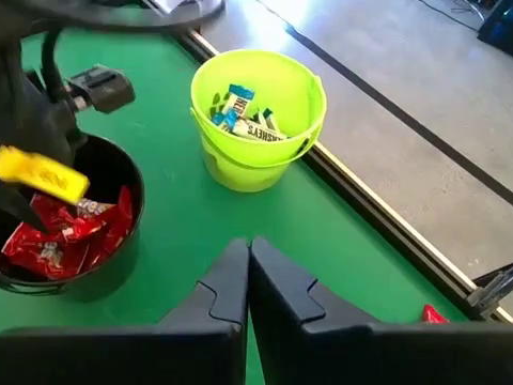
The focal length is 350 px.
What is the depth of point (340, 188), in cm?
44.7
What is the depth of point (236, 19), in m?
2.167
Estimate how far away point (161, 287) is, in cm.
36.9
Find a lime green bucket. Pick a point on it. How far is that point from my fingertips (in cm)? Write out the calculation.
Where the fingertips would meet: pixel (252, 251), depth ≈ 10.9 cm
Lime green bucket: pixel (246, 162), depth ≈ 36.1 cm
Ahead = object depth - fingertip depth = 36.1 - 10.9 = 25.2 cm
Right of the fingertips ≈ 1.8 cm
Down from the fingertips ≈ -5.0 cm
Straight-line distance = √(ahead² + right² + down²) = √(25.2² + 1.8² + (-5.0)²) = 25.8 cm
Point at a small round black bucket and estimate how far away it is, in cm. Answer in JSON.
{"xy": [103, 162], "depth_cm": 34.5}
